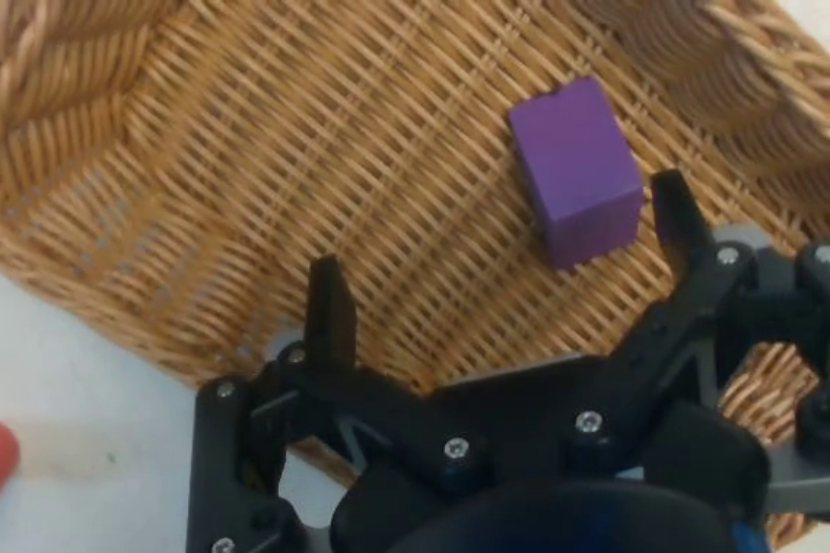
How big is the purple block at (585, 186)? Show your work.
Physical size ≈ 5.3 cm
Edges: (556, 92), (606, 251)
Size in the image = sqrt((606 - 556)^2 + (251 - 92)^2) = 167 px
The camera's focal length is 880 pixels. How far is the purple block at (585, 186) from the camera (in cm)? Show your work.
Distance = focal length * physical size / size in the image = 880 * 5.3 / 167 = 27.9 cm
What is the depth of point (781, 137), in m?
0.260
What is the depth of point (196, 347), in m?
0.277
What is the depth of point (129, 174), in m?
0.287
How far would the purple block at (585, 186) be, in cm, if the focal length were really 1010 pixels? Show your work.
Distance = focal length * physical size / size in the image = 1010 * 5.3 / 167 = 32.1 cm
